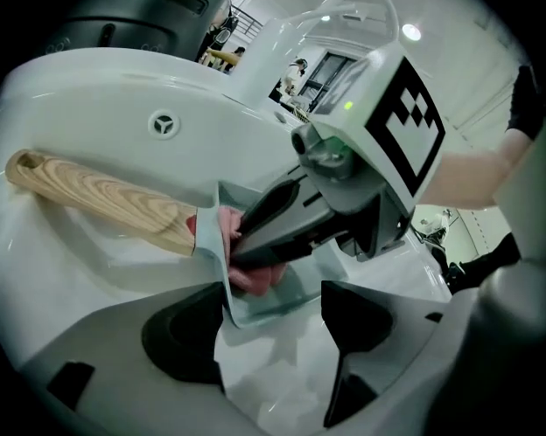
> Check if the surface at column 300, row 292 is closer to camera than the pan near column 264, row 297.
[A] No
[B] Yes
A
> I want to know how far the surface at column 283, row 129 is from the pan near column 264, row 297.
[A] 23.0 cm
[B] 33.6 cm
A
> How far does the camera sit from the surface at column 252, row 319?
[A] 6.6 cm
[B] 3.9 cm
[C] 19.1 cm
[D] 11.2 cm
D
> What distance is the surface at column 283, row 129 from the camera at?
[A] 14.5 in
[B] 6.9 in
B
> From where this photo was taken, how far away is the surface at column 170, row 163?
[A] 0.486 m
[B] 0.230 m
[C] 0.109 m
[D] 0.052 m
C
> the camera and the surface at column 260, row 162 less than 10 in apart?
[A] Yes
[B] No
A
